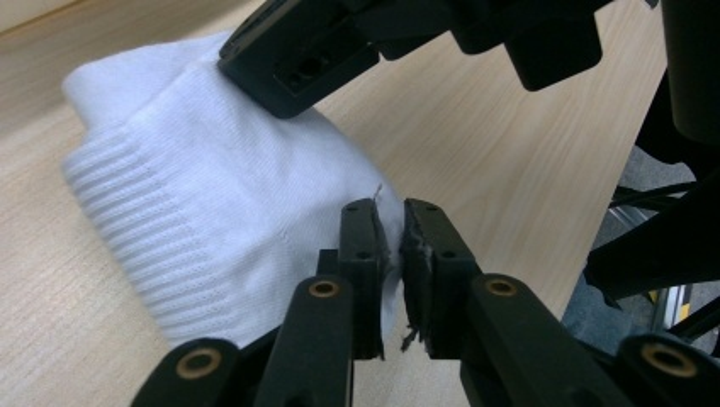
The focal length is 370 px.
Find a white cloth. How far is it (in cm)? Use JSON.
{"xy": [213, 185], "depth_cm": 9.4}
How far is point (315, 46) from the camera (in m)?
0.08
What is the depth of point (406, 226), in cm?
10.2
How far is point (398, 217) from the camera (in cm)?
10.8
